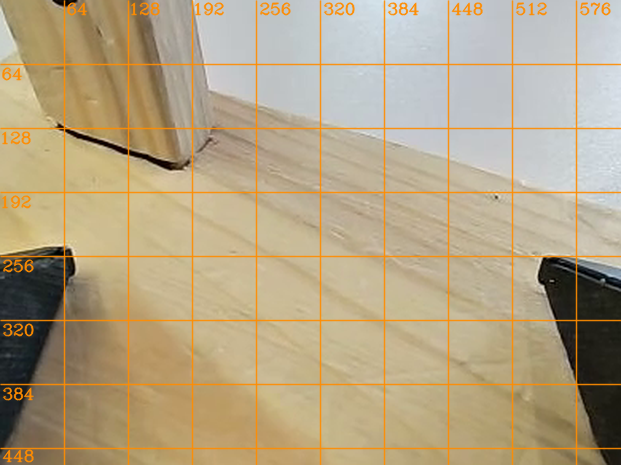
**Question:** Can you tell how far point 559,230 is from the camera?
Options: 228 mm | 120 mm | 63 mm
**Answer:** 120 mm

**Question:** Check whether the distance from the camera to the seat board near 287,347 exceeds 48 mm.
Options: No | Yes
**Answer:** Yes

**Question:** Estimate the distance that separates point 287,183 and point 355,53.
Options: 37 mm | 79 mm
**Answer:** 79 mm

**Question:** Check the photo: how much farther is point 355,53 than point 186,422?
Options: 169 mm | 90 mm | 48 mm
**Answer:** 90 mm

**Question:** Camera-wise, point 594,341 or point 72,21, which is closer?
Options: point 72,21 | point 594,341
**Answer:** point 594,341

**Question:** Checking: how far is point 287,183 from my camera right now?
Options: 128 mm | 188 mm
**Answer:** 128 mm

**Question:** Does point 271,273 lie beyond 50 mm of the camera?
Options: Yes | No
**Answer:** Yes

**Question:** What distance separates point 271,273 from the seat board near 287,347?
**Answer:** 19 mm

